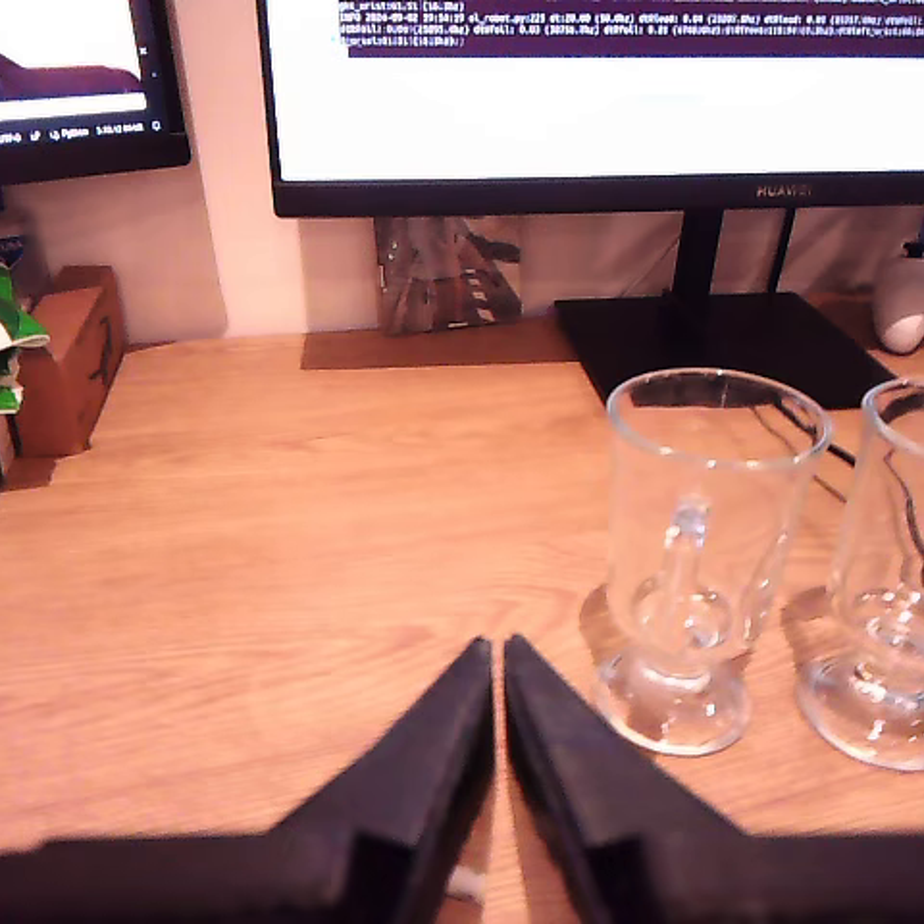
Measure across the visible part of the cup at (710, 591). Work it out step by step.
Physical size ≈ 12.4 cm
Opposite edges: (703, 753), (721, 370)
Size in the image = √((721 - 703)² + (753 - 370)²) = 383 px
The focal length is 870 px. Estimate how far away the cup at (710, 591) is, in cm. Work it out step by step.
Distance from the camera = focal length · physical size / size in the image = 870 · 12.4 / 383 = 28.2 cm
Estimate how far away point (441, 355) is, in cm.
56.2
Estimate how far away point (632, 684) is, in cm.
30.9
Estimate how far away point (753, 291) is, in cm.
67.4
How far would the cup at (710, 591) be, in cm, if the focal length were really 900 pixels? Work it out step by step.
Distance from the camera = focal length · physical size / size in the image = 900 · 12.4 / 383 = 29.1 cm
